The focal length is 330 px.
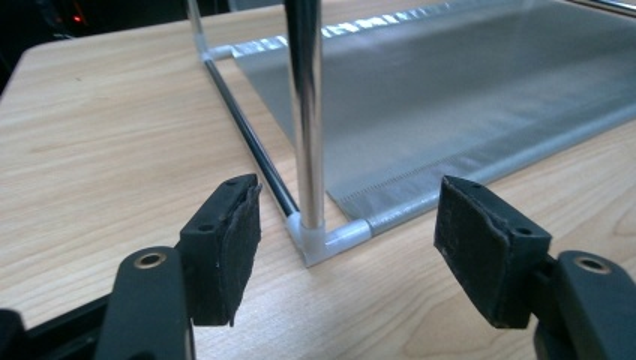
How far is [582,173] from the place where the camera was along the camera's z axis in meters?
0.197

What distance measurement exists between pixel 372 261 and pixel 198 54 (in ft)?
0.938

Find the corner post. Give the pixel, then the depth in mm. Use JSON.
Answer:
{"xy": [305, 113], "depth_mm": 103}

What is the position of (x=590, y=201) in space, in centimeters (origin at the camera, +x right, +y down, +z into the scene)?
(15.2, 1.2, 18.0)

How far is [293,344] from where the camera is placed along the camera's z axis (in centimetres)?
13.1

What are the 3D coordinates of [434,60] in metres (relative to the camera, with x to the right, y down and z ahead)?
(0.112, -0.117, 0.316)

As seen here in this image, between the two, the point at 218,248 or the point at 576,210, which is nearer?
the point at 218,248

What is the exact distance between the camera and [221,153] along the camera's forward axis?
8.66 inches

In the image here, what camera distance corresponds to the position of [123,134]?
241 millimetres

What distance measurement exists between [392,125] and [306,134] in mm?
144

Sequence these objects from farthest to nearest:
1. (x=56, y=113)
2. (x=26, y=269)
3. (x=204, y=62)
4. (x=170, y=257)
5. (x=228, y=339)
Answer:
(x=204, y=62) > (x=56, y=113) > (x=26, y=269) > (x=228, y=339) > (x=170, y=257)

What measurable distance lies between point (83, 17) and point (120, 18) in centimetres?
22.3

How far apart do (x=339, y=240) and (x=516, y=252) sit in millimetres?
96

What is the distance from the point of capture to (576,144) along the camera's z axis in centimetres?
21.7

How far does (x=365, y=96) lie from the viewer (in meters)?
0.269

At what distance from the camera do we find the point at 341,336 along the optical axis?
132 mm

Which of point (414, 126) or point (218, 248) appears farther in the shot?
point (414, 126)

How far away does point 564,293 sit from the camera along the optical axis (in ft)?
0.194
